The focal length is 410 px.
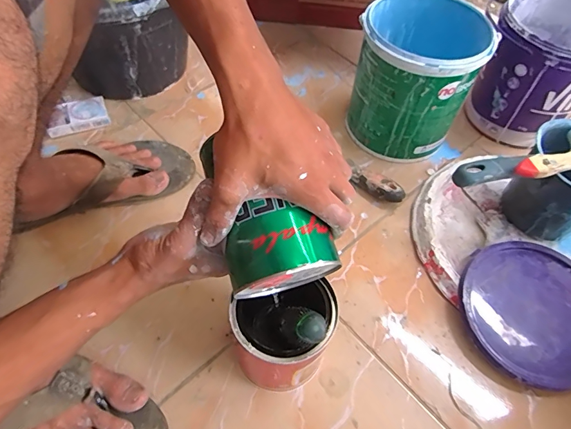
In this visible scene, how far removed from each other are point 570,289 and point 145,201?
592mm

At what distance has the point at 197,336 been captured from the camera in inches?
19.56

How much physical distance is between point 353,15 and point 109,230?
0.66 m

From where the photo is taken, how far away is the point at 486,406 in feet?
1.53

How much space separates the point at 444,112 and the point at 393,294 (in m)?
0.28

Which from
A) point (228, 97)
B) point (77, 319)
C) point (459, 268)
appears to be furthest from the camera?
point (459, 268)

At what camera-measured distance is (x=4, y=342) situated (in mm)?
329

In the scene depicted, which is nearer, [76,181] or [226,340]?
[226,340]

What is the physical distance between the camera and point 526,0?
26.61 inches

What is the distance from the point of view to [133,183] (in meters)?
0.58

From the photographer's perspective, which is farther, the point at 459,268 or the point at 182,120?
the point at 182,120

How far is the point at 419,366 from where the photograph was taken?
490mm

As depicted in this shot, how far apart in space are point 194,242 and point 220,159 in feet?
0.27

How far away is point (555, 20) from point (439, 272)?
0.50 meters

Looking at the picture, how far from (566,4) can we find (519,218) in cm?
38.5

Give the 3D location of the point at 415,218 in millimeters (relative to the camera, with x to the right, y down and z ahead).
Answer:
(192, 5, 603)

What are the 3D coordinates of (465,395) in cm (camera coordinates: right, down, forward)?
(20.9, 21.1, 47.2)

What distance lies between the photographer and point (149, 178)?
592 millimetres

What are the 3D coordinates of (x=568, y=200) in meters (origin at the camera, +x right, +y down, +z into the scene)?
(0.351, -0.017, 0.504)

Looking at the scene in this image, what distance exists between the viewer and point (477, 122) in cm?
72.4

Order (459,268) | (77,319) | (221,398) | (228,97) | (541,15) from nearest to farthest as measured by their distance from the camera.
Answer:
1. (228,97)
2. (77,319)
3. (221,398)
4. (459,268)
5. (541,15)

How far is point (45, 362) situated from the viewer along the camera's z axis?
338 millimetres

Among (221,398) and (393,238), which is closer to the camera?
(221,398)
